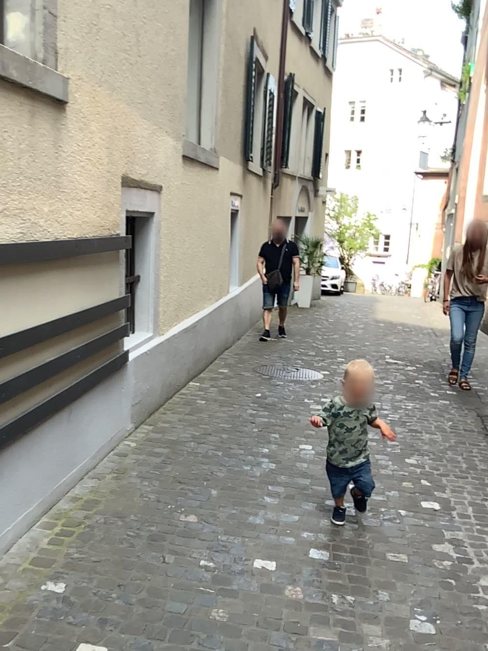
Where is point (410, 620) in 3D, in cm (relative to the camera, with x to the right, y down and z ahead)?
(65, 115, 296)

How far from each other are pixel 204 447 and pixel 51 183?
2.13 metres

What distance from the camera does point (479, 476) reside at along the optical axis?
4811mm

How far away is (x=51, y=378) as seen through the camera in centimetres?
356

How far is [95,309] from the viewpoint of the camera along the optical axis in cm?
417

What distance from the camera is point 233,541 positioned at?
3497 millimetres

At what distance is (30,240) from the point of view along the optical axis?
3.25 meters

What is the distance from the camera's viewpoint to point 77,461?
3.88 metres

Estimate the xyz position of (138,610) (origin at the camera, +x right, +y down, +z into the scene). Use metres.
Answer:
(-0.38, 1.04, 2.78)

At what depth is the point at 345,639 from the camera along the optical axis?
2.76 metres

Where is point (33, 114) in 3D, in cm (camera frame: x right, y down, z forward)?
(-87, -88, 322)

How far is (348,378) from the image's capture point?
379cm

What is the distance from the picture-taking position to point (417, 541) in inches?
147

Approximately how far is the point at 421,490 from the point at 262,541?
135 cm
